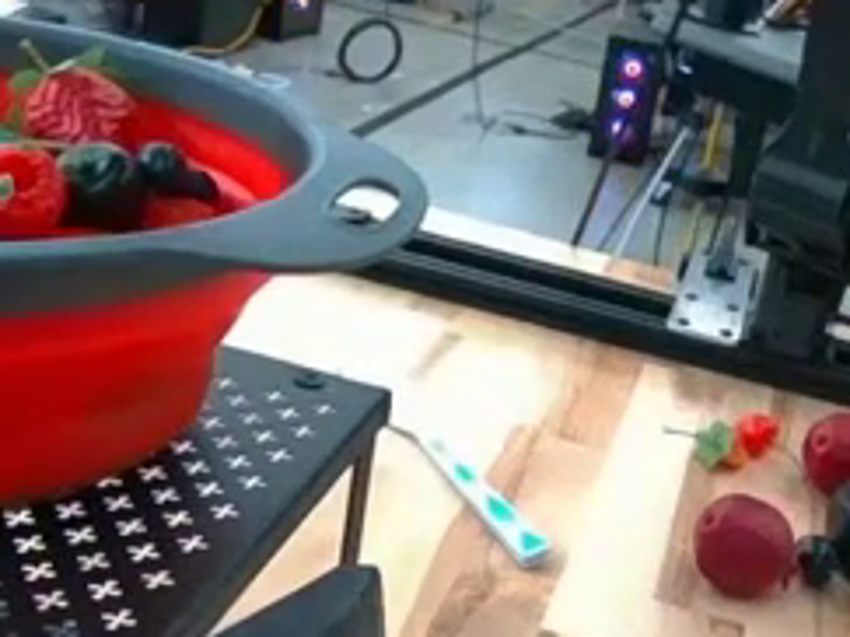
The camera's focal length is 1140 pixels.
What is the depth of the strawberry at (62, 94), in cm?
31.8
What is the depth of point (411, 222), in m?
0.24
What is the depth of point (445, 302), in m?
0.65
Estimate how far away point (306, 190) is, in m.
0.24
